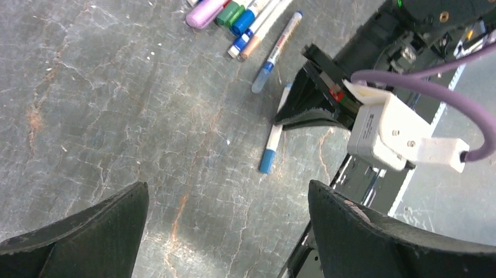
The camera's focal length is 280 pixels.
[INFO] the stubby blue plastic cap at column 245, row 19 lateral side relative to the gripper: right
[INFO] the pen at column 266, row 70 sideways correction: right by 48mm
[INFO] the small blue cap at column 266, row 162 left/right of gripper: right
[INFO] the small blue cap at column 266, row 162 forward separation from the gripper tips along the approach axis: 132mm
